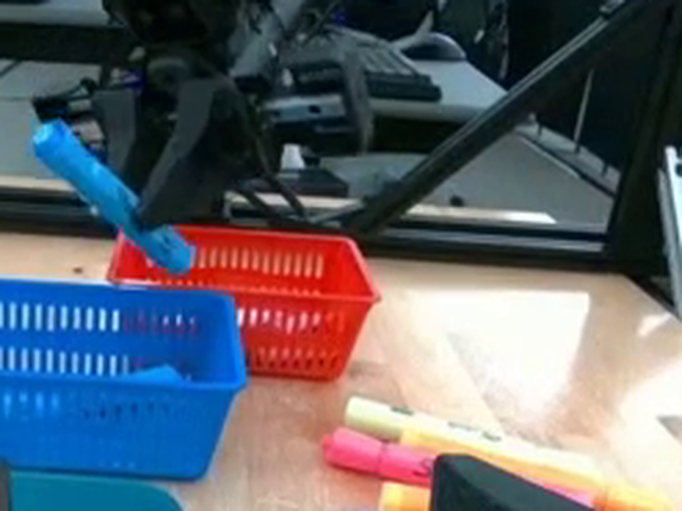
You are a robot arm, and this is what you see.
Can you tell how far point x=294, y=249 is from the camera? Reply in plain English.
Maybe 62.9 cm.
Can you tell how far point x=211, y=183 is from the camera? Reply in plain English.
Maybe 44.7 cm.
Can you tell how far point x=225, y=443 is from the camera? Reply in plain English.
Maybe 45.9 cm.
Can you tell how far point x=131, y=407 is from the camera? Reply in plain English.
Maybe 39.3 cm.
